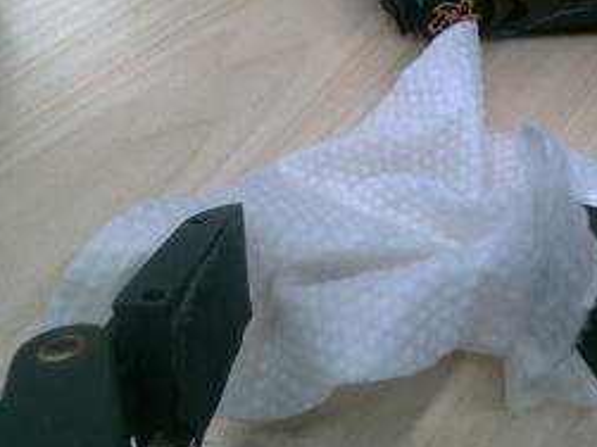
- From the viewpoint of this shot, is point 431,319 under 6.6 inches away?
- Yep
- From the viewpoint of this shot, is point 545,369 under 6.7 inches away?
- Yep
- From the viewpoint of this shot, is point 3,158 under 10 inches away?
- Yep
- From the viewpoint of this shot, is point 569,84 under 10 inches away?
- Yep
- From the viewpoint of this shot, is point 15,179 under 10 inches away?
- Yep
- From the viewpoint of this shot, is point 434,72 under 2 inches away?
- Nope
